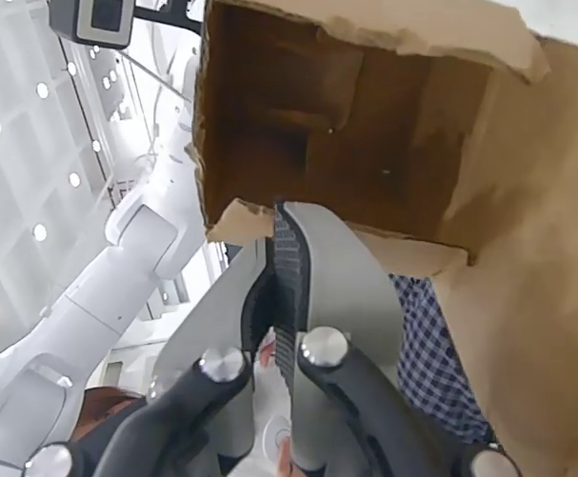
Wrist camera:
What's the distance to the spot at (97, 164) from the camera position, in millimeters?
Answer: Maybe 6992 millimeters.
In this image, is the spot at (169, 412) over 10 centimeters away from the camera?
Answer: no
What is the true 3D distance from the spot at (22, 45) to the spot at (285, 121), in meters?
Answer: Estimated: 7.075 meters.
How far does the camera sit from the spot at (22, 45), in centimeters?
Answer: About 577.7 centimeters.
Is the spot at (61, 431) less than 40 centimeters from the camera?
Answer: no
